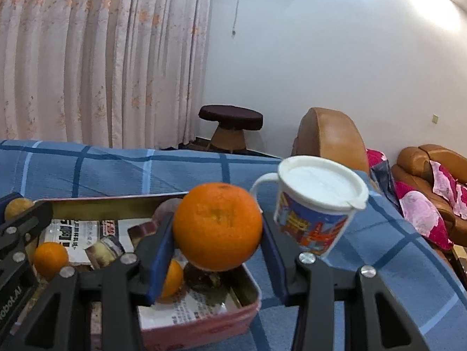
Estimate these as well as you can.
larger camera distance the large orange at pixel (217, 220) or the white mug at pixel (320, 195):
white mug
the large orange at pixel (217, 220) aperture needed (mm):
43
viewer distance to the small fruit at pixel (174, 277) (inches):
6
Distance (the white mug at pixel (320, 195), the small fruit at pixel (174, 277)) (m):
0.14
